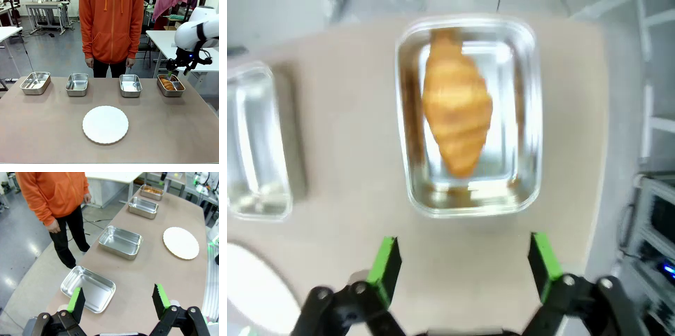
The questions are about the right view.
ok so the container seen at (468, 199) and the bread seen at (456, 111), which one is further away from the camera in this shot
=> The container.
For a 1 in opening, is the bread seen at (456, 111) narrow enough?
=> No.
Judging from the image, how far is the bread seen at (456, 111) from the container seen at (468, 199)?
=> Approximately 10 cm.
